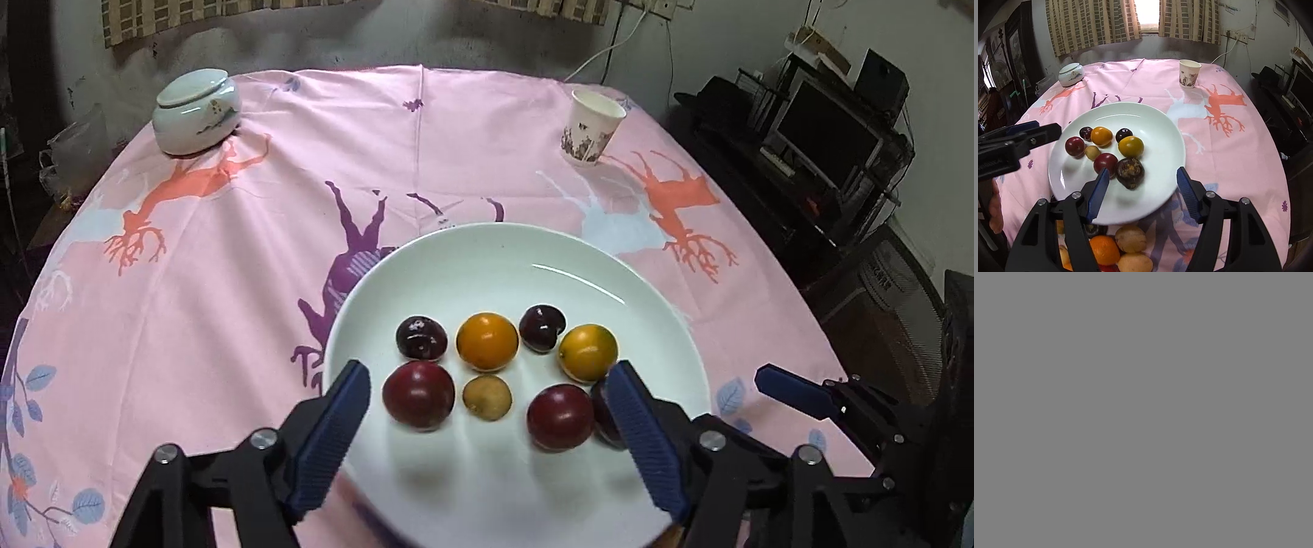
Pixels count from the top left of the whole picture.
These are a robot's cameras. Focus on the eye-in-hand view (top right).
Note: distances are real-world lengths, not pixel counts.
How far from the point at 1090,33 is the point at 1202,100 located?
3.540 feet

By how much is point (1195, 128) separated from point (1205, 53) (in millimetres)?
969

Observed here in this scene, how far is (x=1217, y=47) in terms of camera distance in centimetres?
73.8

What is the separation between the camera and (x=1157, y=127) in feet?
0.848

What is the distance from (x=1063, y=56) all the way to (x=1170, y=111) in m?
1.442

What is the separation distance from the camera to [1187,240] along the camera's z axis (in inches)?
5.20

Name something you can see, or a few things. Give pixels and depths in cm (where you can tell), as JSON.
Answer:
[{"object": "pink printed cloth", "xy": [1239, 146], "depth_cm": 21.6}, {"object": "white cable", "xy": [1236, 38]}]

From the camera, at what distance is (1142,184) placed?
7.69 inches

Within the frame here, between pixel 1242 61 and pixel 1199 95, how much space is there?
3.226 ft

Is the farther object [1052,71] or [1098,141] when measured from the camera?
[1052,71]

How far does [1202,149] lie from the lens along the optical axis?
23.0 cm

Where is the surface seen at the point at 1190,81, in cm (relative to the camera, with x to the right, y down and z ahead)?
(14.8, -17.5, 36.2)

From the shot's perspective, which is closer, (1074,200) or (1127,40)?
(1074,200)

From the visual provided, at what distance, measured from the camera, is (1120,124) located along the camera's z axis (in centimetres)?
28.2

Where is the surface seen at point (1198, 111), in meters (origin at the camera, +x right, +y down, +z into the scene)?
(0.136, -0.062, 0.295)

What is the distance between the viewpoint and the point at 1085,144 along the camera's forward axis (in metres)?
0.256

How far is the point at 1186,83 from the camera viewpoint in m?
0.370

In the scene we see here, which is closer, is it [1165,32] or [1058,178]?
[1058,178]
